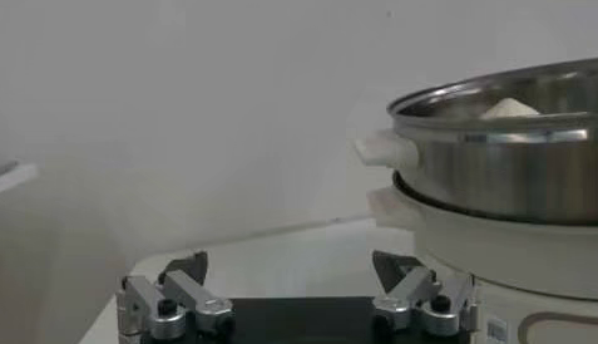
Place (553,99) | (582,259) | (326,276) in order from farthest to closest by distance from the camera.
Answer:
(326,276), (553,99), (582,259)

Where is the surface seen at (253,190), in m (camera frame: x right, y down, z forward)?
(-0.079, 0.031, 0.710)

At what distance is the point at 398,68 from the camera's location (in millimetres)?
666

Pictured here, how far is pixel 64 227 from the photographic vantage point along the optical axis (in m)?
0.717

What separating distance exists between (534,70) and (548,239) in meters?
0.274

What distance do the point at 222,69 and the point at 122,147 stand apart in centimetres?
21.9

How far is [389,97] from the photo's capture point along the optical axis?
677mm

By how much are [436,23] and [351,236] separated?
14.13 inches

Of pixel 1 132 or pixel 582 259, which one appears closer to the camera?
pixel 582 259

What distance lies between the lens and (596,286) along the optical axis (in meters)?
0.284

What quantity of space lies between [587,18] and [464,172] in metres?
0.526

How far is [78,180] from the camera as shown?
27.42 inches

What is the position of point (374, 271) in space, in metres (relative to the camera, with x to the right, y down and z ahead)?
(0.097, 0.130, 0.552)

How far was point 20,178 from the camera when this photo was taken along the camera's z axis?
0.553 meters

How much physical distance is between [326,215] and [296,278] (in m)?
0.179

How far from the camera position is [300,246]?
66.2cm

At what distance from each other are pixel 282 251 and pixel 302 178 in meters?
0.130

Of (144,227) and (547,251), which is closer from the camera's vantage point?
(547,251)

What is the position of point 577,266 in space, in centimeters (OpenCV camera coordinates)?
(18.3, 6.2, 28.4)

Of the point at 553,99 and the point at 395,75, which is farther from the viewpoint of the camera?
the point at 395,75

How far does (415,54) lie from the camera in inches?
26.04

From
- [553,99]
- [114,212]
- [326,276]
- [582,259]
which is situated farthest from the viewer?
[114,212]

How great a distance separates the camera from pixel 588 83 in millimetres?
461
